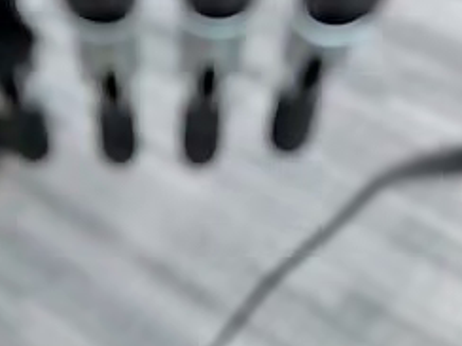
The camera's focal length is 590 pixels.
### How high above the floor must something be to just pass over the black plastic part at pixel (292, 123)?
It reaches 45.7 cm.

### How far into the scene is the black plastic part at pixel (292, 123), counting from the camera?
The camera is 17.2 cm from the black plastic part at pixel (292, 123).

